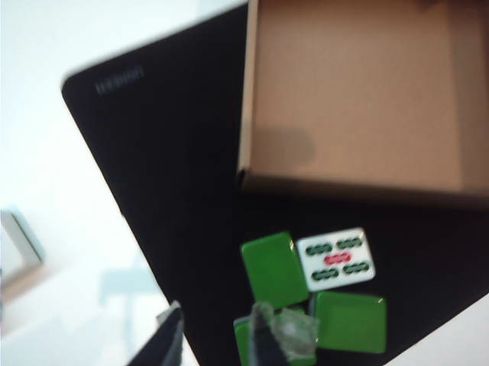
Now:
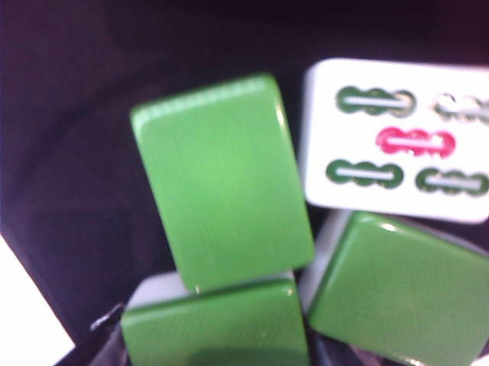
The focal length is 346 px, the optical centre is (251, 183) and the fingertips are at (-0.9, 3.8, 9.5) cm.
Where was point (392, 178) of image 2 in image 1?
[335, 273]
